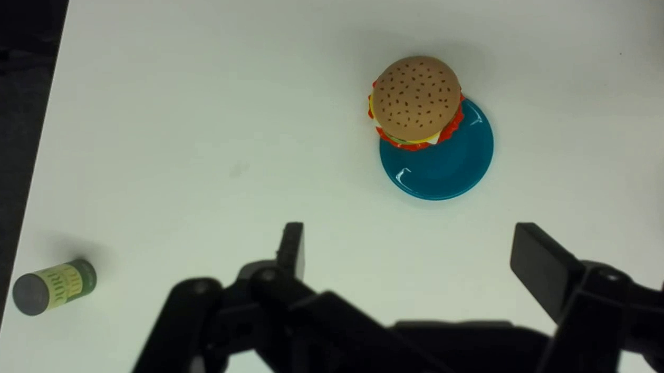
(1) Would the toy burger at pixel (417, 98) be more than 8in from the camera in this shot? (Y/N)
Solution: Y
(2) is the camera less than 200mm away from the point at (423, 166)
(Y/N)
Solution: N
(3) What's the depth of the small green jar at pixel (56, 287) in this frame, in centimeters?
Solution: around 40.0cm
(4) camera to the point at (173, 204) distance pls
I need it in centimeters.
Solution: around 42.0cm
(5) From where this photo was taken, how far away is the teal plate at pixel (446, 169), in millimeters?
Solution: around 354mm
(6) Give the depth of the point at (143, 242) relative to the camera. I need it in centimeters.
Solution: around 43.2cm
